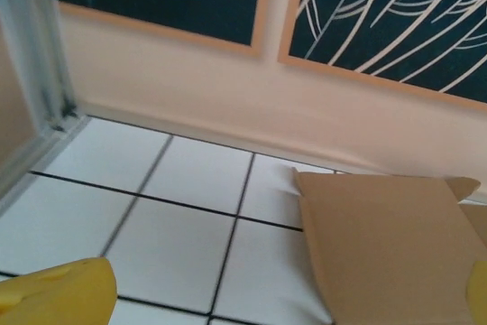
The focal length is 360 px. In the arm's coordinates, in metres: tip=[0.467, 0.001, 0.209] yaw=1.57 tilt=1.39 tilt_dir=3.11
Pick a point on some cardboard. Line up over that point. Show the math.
Cardboard: pixel (394, 245)
Going straight down, the gripper lands: below the image
Gap right in the image ≈ 0.147 m
Gap up in the image ≈ 0.176 m
Image right, in the arm's axes = (cos(yaw), sin(yaw)) = (cos(1.57), sin(1.57)) = (0.001, 1.000)
Image up, in the arm's axes = (-sin(yaw), cos(yaw)) = (-1.000, 0.001)
Move = gap right * image right + gap up * image up = 0.147 * (0.001, 1.000) + 0.176 * (-1.000, 0.001) = (-0.176, 0.147) m
New position = tip + move = (0.467, 0.001) + (-0.176, 0.147) = (0.291, 0.148) m
Length of the move = sqrt((-0.176)^2 + 0.147^2) = 0.229 m
Lined up before the move (within 0.02 m)? 0.229 >= 0.02, so no
